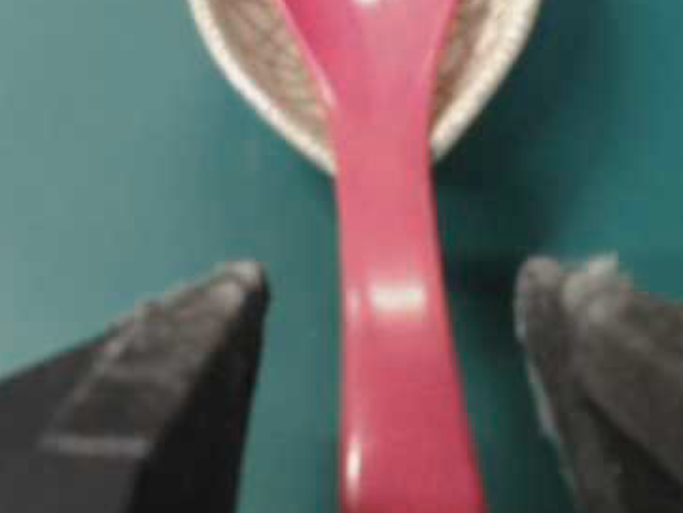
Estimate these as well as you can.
Input: The speckled dish at 218,4 vs the surface at 369,396: how much deeper into the scene is the first?
Output: About 55 mm.
Input: The surface at 8,4 vs the surface at 343,91: how much deeper into the scene is the first?
Output: About 44 mm.
Input: How far back from the lens is the surface at 523,14?
Output: About 198 mm.
Input: What's the range from the camera to the surface at 420,31?
Output: About 202 mm.
Input: Give me the depth of the surface at 129,224.
Output: About 209 mm.
Input: What's the depth to the surface at 630,256?
Output: About 204 mm.
